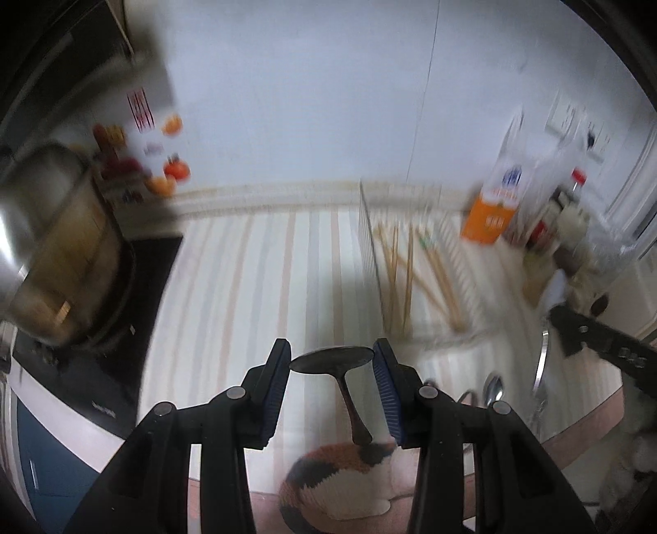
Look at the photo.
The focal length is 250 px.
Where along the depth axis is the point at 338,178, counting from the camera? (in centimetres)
Approx. 43.8 centimetres

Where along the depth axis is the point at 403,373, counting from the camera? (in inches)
Approx. 3.4 inches

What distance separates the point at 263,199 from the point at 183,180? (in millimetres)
Approx. 176 millimetres

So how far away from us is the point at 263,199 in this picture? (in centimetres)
Approx. 46.3 centimetres

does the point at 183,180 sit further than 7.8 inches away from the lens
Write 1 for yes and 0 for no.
1

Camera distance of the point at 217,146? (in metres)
Approx. 0.364 metres

